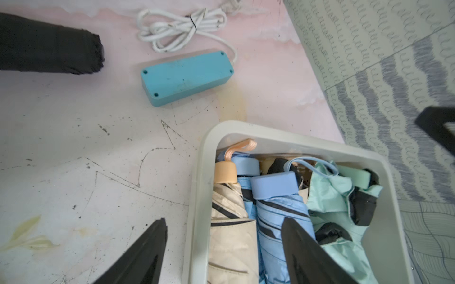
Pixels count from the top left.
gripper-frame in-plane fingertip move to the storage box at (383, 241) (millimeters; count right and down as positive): 224, 136
